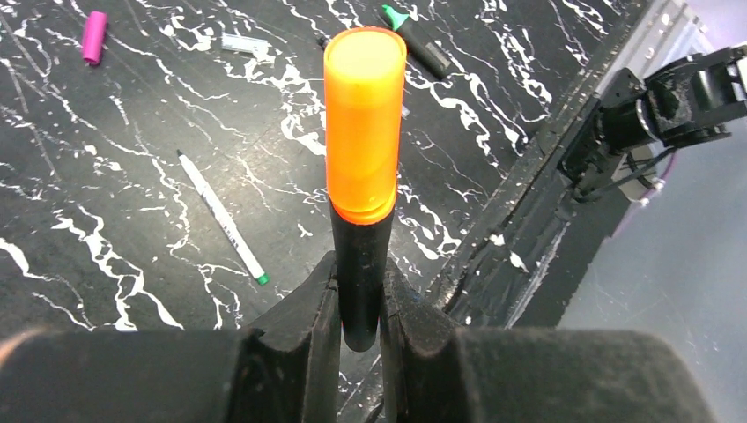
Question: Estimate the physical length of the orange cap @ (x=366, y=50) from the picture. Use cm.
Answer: 4.0

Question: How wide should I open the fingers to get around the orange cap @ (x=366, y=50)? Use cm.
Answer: 1.4

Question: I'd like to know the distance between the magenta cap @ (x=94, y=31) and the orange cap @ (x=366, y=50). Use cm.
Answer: 34.9

